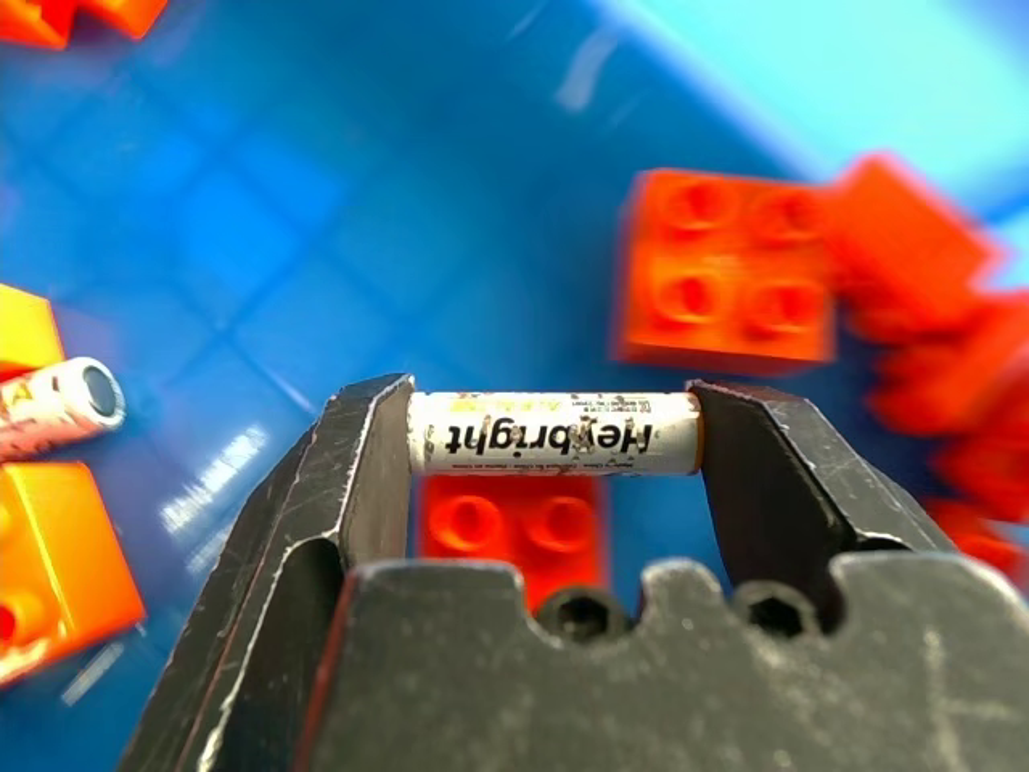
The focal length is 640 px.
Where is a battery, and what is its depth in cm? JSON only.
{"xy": [462, 433], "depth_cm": 10.4}
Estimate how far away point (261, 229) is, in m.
0.125
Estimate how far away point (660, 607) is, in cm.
5.4
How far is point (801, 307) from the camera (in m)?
0.105
